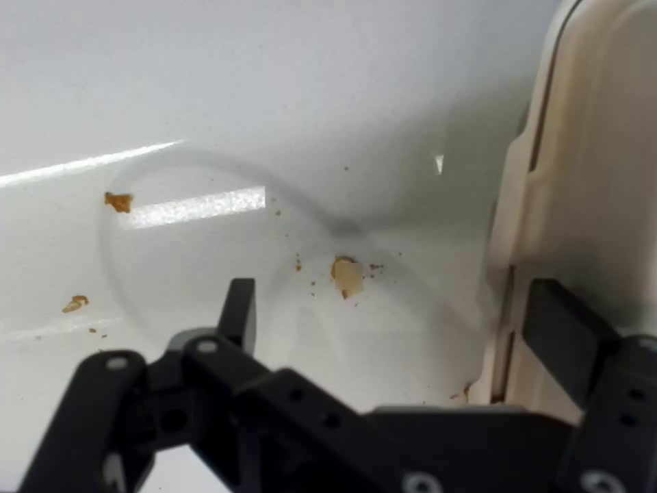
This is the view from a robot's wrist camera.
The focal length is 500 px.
<question>Which is the more distant of the spot at pixel x=313, y=200 and the spot at pixel x=617, y=152?
A. the spot at pixel x=617, y=152
B. the spot at pixel x=313, y=200</question>
<answer>B</answer>
<question>Need to know the nearer one: the spot at pixel x=536, y=469 or the spot at pixel x=232, y=144.
A. the spot at pixel x=536, y=469
B. the spot at pixel x=232, y=144</question>
<answer>A</answer>
<question>Along the viewing direction, how far away is the spot at pixel x=204, y=187?
A. 215mm
B. 113mm</question>
<answer>A</answer>
